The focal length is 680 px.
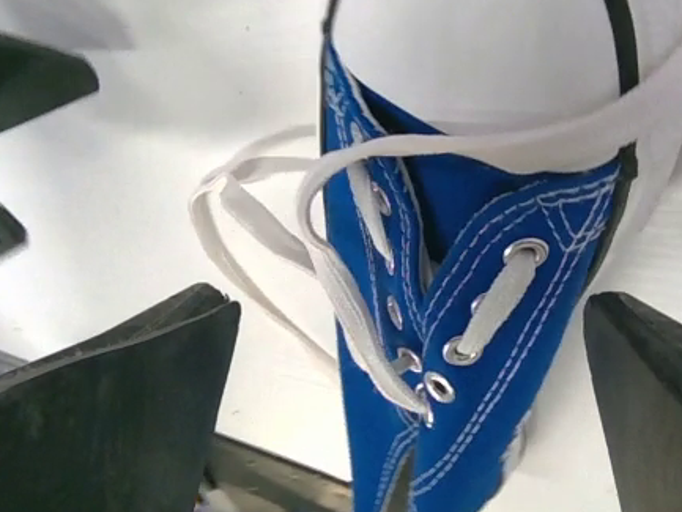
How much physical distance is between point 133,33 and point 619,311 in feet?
0.70

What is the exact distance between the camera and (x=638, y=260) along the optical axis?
0.610 feet

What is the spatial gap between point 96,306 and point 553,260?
0.41 meters

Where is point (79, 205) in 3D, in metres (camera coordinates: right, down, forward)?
(-0.146, -0.029, 0.400)

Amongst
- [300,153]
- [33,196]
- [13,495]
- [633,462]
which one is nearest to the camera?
[13,495]

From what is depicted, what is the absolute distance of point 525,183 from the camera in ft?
0.46

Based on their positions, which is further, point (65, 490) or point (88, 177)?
point (88, 177)

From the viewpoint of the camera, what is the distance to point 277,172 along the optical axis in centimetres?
26.4

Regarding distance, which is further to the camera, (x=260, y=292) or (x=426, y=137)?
(x=260, y=292)

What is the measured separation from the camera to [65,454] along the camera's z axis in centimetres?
8.6

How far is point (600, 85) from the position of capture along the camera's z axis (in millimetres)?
124

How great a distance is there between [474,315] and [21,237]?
12.2cm

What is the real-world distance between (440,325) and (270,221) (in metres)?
0.14

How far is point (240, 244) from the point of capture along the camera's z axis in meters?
0.32

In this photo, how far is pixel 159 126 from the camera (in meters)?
0.29

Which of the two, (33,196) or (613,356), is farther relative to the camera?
(33,196)

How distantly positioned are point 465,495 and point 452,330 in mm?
63

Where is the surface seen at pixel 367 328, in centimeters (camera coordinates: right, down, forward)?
(0.8, 2.0, 18.8)

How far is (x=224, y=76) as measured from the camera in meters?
0.25

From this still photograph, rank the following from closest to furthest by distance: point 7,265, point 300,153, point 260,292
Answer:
1. point 300,153
2. point 260,292
3. point 7,265

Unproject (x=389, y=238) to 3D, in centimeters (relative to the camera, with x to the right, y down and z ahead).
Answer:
(1.3, -0.4, 16.8)

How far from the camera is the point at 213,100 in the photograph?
0.850ft

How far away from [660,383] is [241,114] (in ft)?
0.62
